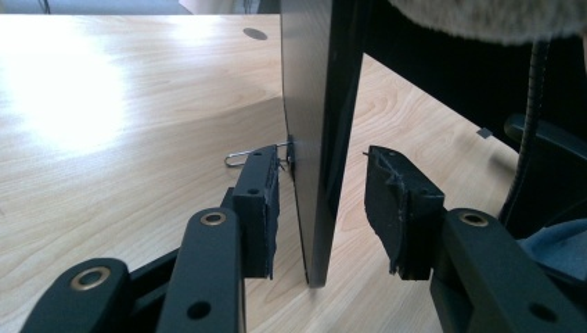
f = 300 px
[request] I need the actual distance from pixel (389, 78) to pixel (92, 214), not the on-screen one. Round it.
[reply] 59 centimeters
[request] From where this photo was taken, how far away is pixel (92, 214)? Round it.
[reply] 23 centimeters
[request] What's the z-distance of pixel (281, 158) from the camera? Round it.
[reply] 35 centimeters
[request] Tell me the distance from the viewpoint to pixel (389, 78). Round it.
[reply] 64 centimeters
[request] What is the depth value of pixel (226, 300)? Round it.
[reply] 5 centimeters
[request] Pixel (15, 167) or pixel (263, 140), farther from camera?
[reply] pixel (263, 140)
